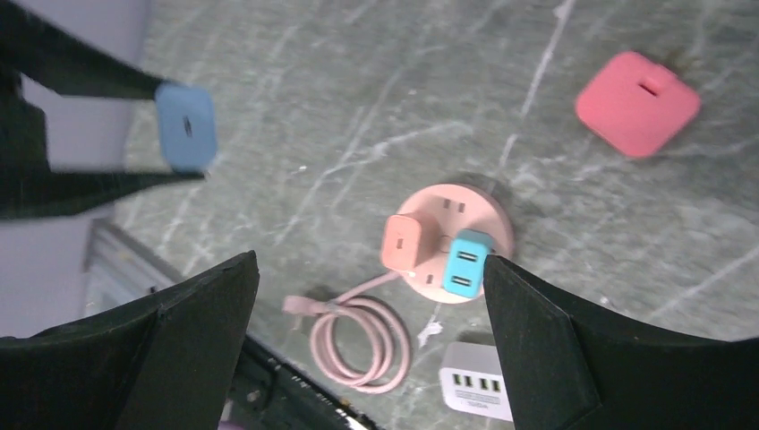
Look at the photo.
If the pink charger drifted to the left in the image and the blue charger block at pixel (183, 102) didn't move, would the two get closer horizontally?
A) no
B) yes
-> B)
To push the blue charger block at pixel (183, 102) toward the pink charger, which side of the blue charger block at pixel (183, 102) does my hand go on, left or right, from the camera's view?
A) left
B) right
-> A)
